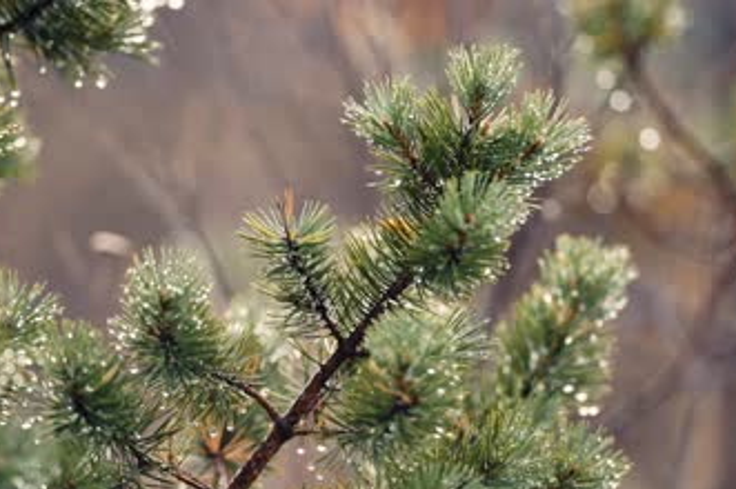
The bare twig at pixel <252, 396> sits 3.8 ft from the camera.
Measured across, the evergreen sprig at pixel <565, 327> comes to 0.2 ft.
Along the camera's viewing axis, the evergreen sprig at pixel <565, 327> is 4.2 ft out.
